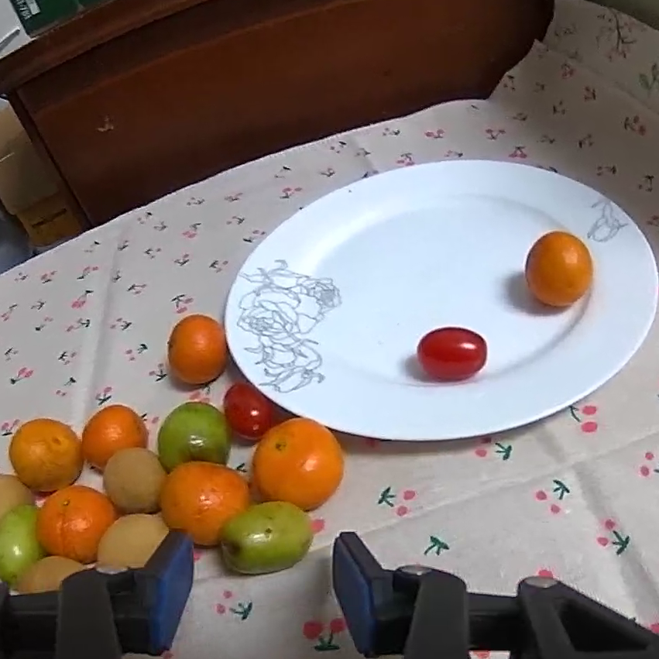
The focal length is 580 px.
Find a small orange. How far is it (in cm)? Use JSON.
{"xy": [558, 263], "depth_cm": 20.1}
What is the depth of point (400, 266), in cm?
27.3
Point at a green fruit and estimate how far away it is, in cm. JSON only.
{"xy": [269, 536], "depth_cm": 18.0}
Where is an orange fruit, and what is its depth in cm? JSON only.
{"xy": [200, 494], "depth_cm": 19.3}
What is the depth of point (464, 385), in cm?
20.6
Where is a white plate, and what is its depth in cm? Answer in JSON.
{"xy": [330, 308], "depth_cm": 26.8}
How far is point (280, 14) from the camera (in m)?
0.351
